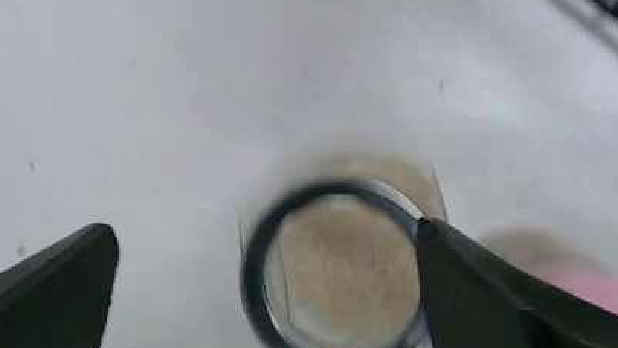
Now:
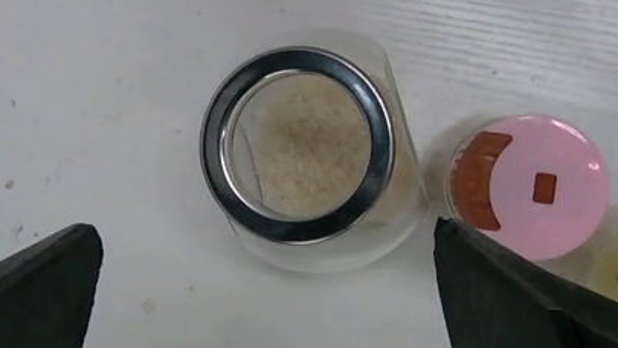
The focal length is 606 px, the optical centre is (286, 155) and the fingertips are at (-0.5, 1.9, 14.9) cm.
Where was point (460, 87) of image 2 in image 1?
[501, 195]
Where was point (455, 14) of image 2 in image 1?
[501, 119]
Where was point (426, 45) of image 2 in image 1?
[469, 148]
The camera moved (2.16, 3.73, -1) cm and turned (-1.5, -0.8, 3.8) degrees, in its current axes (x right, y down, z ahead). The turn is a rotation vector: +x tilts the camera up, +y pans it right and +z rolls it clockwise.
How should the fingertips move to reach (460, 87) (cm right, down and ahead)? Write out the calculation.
Same point in image 1: (501, 195)
Lens distortion: small
Corrected for the turn = (501, 195) rotated by (1.5, 0.8, -3.8) degrees = (512, 165)
Disparity in y = 165 - 87 = 78 px
Pixels from centre = 165 - 155 = 10 px
Depth = (focal length * move down - pixels from centre * move ahead) / disparity = (606 * 3.73 - 10 * (-1)) / 78 = (2260.38 - (-10)) / 78 = 2270.38 / 78 = 29.1 cm
Right of the camera = (x - centre x) * depth / focal length = (460 - 286) * 29.1 / 606 = 8.4 cm
Down from the camera = (y - centre y) * depth / focal length = (87 - 155) * 29.1 / 606 = -3.3 cm
From the fingertips = (right, down, depth) - fingertips = (8.4, -3.3, 29.1) - (-0.5, 1.9, 14.9) = (8.9, -5.2, 14.2) cm
Would the fingertips close on that exact spot? no
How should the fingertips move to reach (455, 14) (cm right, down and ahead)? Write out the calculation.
Same point in image 1: (501, 119)
Lens distortion: small
Corrected for the turn = (501, 119) rotated by (1.5, 0.8, -3.8) degrees = (508, 88)
Disparity in y = 88 - 14 = 74 px
Pixels from centre = 88 - 155 = -67 px
Depth = (focal length * move down - pixels from centre * move ahead) / disparity = (606 * 3.73 - (-67) * (-1)) / 74 = (2260.38 - 67) / 74 = 2193.38 / 74 = 29.6 cm
Right of the camera = (x - centre x) * depth / focal length = (455 - 286) * 29.6 / 606 = 8.3 cm
Down from the camera = (y - centre y) * depth / focal length = (14 - 155) * 29.6 / 606 = -6.9 cm
From the fingertips = (right, down, depth) - fingertips = (8.3, -6.9, 29.6) - (-0.5, 1.9, 14.9) = (8.8, -8.8, 14.7) cm
Would the fingertips close on that exact spot? no
